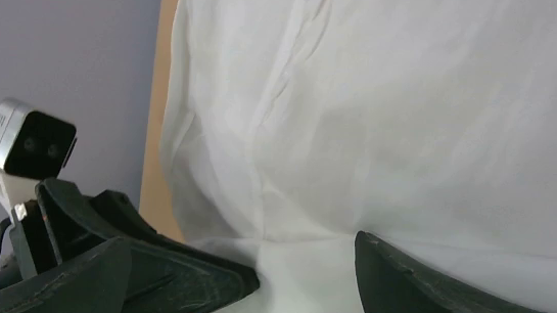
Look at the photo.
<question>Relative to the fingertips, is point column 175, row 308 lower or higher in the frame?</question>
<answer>Point column 175, row 308 is lower in the frame.</answer>
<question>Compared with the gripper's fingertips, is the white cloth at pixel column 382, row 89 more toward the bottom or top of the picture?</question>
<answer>The white cloth at pixel column 382, row 89 is nearer the top of the picture than the gripper's fingertips.</answer>
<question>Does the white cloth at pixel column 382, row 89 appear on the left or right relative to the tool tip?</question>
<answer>Confirmed: right.</answer>
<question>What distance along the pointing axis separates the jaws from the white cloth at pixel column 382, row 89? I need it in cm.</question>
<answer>2.9 centimetres.</answer>
